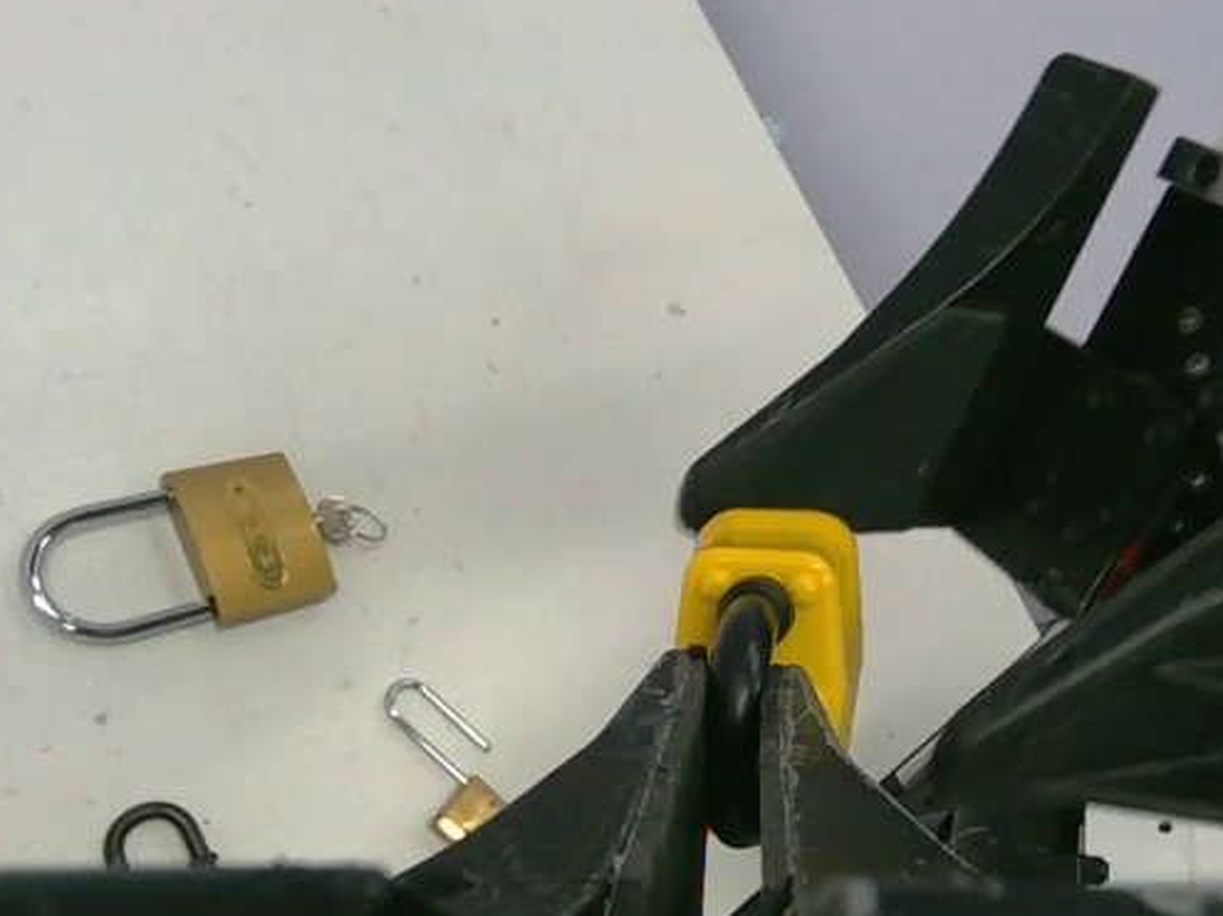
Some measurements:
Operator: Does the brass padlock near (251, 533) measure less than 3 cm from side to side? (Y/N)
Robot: N
